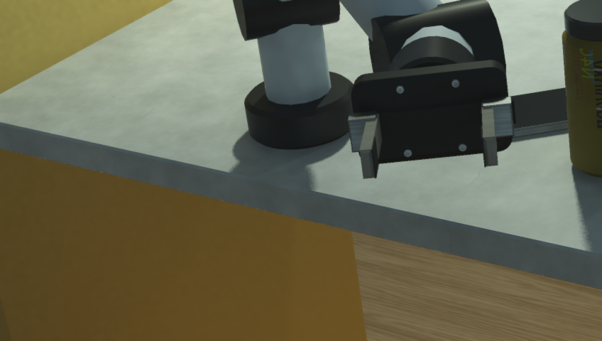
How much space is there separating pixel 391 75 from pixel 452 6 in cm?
15.9

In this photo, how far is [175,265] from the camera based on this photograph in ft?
5.919

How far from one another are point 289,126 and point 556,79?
0.252m

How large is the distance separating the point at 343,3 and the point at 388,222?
188 mm

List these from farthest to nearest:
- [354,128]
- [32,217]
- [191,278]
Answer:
[191,278] > [32,217] > [354,128]

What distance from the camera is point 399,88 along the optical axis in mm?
952

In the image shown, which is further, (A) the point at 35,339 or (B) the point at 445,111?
(A) the point at 35,339

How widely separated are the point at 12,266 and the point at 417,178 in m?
0.529

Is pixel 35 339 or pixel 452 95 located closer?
pixel 452 95

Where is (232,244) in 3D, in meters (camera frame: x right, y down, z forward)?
(-0.083, 0.089, 1.882)

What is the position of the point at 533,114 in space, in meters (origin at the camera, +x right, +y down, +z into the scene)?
(0.197, -0.048, 1.312)

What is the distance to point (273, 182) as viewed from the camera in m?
1.283

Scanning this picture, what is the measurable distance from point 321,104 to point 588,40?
0.854ft

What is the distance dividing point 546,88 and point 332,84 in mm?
191

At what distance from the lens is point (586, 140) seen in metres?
1.196

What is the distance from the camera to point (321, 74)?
4.373 feet

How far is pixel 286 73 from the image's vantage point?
1.320 meters

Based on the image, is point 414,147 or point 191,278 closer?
point 414,147

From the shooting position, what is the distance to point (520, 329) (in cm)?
246.8

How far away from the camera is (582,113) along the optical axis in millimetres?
1188

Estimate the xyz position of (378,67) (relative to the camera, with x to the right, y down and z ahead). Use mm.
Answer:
(56, -74, 1119)

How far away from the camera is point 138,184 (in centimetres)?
172.9

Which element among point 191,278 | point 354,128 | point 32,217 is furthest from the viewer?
point 191,278
